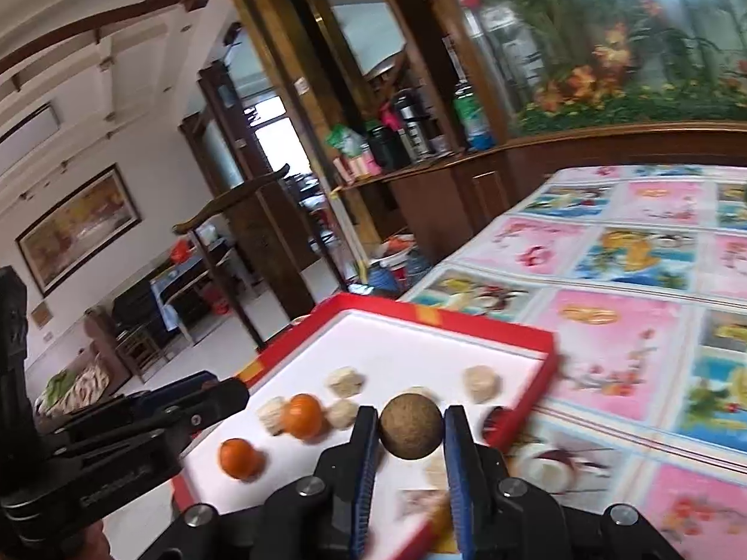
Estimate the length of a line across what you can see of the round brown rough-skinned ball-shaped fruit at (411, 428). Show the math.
True span ≈ 2.1 cm
Endpoints: (411, 393), (411, 459)
Apparent span = 459 − 393 = 66 px
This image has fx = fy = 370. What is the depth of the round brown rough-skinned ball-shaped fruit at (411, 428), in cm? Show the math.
Depth = focal length × true span / apparent span = 370 × 2.1 / 66 = 11.8 cm
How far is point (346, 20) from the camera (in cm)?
319.8
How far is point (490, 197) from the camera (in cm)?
142.9
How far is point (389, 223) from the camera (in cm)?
215.1
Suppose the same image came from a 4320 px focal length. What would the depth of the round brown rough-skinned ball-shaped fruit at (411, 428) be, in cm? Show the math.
Depth = focal length × true span / apparent span = 4320 × 2.1 / 66 = 137.5 cm
